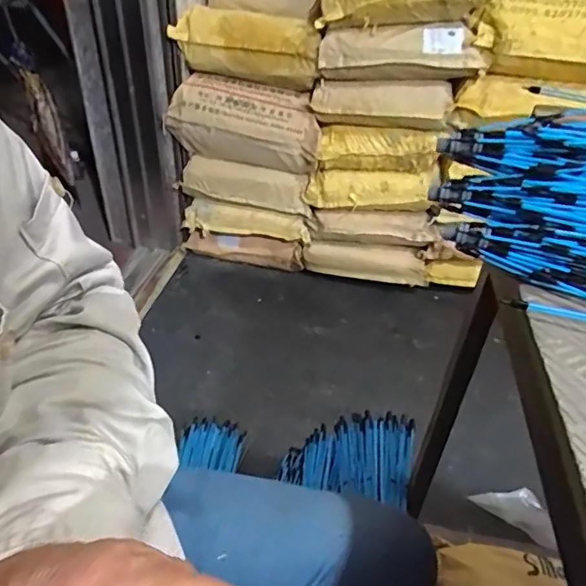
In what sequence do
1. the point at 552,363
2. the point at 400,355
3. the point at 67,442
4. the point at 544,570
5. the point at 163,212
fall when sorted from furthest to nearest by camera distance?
the point at 163,212 > the point at 400,355 > the point at 544,570 > the point at 552,363 > the point at 67,442

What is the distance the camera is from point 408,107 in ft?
4.28

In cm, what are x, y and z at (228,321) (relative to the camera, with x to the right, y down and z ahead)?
(-19.7, 8.8, 148.5)

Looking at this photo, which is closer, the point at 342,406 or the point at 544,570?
the point at 544,570

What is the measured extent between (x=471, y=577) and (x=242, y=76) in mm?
1274

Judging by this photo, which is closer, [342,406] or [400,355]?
[342,406]

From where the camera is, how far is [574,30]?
4.204 feet

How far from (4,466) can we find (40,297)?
0.11 m

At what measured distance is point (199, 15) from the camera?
4.180ft

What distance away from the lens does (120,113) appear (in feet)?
4.73

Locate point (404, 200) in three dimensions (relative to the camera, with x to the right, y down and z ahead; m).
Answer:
(0.337, -0.279, 1.469)

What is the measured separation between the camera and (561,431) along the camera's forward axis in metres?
0.29

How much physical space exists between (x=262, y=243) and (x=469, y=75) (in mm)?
767

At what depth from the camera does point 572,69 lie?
4.280ft

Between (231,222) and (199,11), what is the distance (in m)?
0.59

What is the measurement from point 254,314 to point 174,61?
752 millimetres

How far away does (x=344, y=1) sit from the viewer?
3.846 ft

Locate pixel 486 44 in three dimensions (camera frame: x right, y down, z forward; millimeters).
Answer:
(477, -614, 1200)

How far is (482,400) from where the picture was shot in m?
1.09

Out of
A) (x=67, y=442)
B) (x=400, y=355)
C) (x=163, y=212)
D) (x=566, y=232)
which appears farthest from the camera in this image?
(x=163, y=212)

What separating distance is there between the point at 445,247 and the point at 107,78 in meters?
1.12

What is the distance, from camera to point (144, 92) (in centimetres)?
140.0
